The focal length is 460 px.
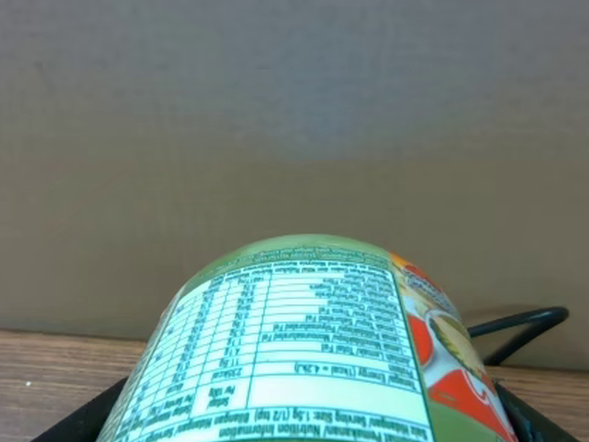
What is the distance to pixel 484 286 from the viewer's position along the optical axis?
231mm

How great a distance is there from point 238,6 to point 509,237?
0.509 ft

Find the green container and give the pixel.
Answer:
[288, 361]

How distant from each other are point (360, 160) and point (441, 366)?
14.4cm

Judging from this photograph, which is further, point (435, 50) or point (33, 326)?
point (33, 326)

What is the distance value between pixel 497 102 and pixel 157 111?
0.462 ft

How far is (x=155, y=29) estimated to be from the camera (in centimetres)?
18.2

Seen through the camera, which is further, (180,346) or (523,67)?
(523,67)

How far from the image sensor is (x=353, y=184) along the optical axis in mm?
209

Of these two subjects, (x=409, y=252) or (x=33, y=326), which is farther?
(x=33, y=326)

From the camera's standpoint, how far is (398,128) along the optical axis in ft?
0.624

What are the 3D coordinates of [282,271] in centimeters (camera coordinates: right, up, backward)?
(-0.2, -0.9, -7.9)

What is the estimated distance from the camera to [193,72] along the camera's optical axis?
0.189 metres

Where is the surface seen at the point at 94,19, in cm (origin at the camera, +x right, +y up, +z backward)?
(-7.8, 7.9, -18.3)

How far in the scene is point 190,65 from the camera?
0.188m

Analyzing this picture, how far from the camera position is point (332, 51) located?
0.177 m

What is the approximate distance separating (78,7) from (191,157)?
0.236 feet

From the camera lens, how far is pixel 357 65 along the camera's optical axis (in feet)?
0.585
